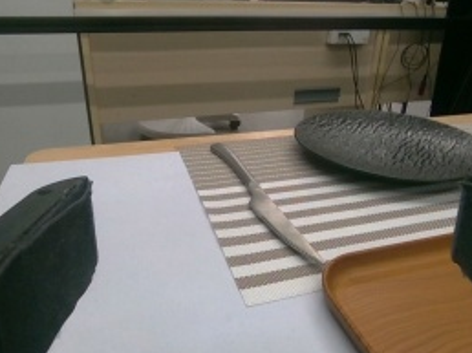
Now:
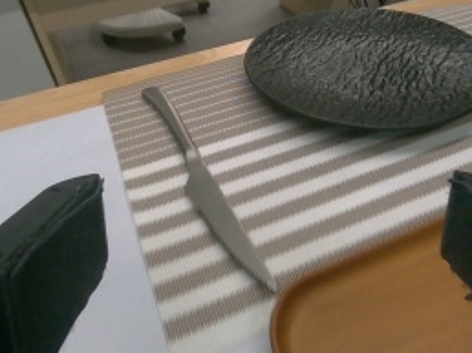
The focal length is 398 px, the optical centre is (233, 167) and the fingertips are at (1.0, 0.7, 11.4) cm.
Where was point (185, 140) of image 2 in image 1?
[248, 177]
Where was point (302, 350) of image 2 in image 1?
[347, 301]
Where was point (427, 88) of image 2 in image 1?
[438, 164]
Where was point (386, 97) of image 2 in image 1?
[406, 167]
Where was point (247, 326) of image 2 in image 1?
[302, 286]
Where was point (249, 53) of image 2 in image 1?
[297, 129]
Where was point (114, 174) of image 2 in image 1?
[191, 191]
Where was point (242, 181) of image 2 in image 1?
[293, 206]
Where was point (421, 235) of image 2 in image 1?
[437, 245]
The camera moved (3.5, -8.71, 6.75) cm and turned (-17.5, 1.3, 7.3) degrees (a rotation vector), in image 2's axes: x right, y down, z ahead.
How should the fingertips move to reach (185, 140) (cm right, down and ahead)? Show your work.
Match in image 1: (248, 177)
Lens distortion: small
Without the rotation = (248, 177) rotated by (17.5, -1.3, -7.3) degrees = (233, 51)
Parallax in y = 51 - 140 = -89 px
Pixels from centre = 51 - 167 = -116 px
Depth = (focal length × move down - pixels from centre × move ahead) / parallax = (398 × (-8.71) - (-116) × 6.75) / (-89) = (-3466.58 - (-783)) / (-89) = -2683.58 / (-89) = 30.2 cm
Right of the camera = (x - centre x) × depth / focal length = (185 - 233) × 30.2 / 398 = -3.6 cm
Down from the camera = (y - centre y) × depth / focal length = (140 - 167) × 30.2 / 398 = -2.0 cm
Offset = (right, down, depth) - fingertips = (-3.6, -2.0, 30.2) - (1.0, 0.7, 11.4) = (-4.6, -2.7, 18.8) cm
Would closing now pinch that exact spot? no
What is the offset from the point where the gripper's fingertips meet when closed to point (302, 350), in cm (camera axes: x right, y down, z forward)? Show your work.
Match in image 1: (347, 301)
Lens distortion: small
Without the rotation = (347, 301) rotated by (17.5, -1.3, -7.3) degrees = (340, 161)
Parallax in y = 161 - 350 = -189 px
Pixels from centre = 161 - 167 = -6 px
Depth = (focal length × move down - pixels from centre × move ahead) / parallax = (398 × (-8.71) - (-6) × 6.75) / (-189) = (-3466.58 - (-40.5)) / (-189) = -3426.08 / (-189) = 18.1 cm
Right of the camera = (x - centre x) × depth / focal length = (302 - 233) × 18.1 / 398 = 3.1 cm
Down from the camera = (y - centre y) × depth / focal length = (350 - 167) × 18.1 / 398 = 8.3 cm
Offset = (right, down, depth) - fingertips = (3.1, 8.3, 18.1) - (1.0, 0.7, 11.4) = (2.1, 7.6, 6.7) cm
Would closing now pinch that exact spot? no
